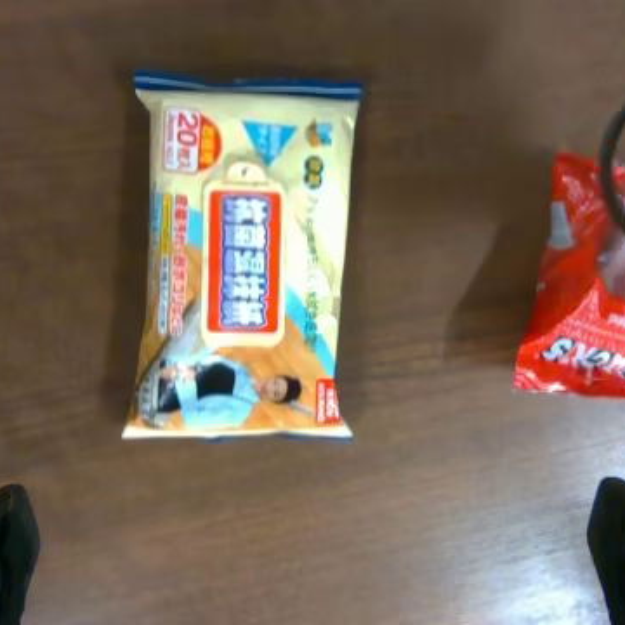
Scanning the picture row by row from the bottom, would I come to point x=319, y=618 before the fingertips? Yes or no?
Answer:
yes
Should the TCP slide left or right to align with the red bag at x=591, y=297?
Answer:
right
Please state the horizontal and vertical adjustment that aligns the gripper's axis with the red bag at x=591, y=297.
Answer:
right 6.6in, then down 2.8in
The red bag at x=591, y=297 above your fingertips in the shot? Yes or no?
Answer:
yes
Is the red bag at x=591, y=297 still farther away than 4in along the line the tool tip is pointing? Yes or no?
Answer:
yes
